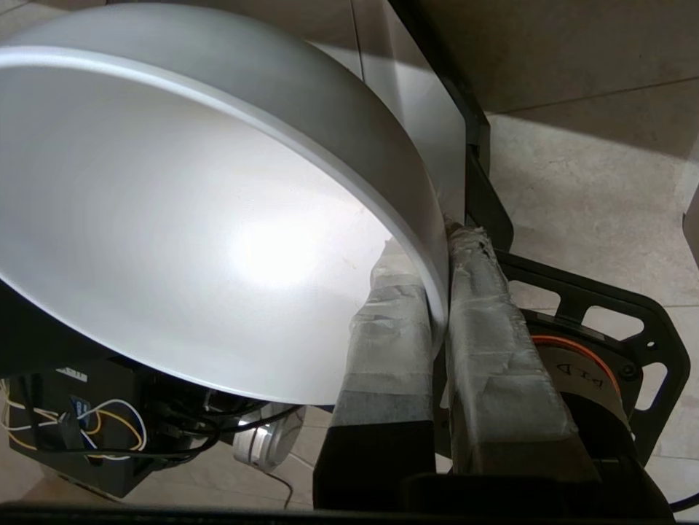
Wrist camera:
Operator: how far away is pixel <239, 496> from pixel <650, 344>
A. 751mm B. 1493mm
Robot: B. 1493mm
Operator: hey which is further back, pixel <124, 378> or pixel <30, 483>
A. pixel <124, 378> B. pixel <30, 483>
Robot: B. pixel <30, 483>
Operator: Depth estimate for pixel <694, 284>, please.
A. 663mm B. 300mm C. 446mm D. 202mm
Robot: A. 663mm
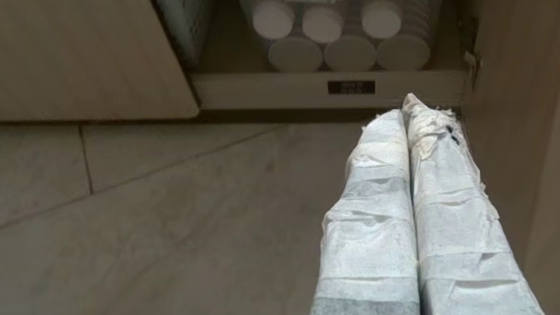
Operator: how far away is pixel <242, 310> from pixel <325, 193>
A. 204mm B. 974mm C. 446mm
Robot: A. 204mm
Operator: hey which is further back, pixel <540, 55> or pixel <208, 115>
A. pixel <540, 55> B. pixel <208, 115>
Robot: B. pixel <208, 115>
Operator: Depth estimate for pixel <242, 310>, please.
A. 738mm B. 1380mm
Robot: A. 738mm
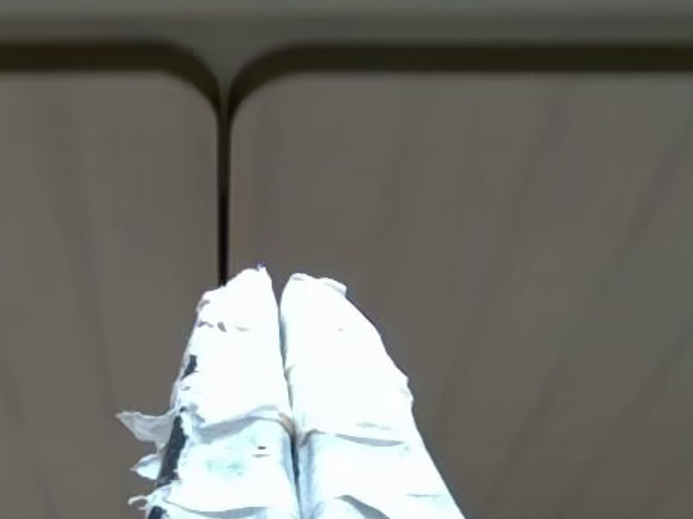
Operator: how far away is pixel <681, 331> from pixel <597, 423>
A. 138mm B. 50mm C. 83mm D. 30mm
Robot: C. 83mm
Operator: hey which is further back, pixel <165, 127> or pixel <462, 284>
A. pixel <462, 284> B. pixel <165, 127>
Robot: A. pixel <462, 284>
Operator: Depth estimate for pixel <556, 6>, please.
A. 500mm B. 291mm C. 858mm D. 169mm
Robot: B. 291mm
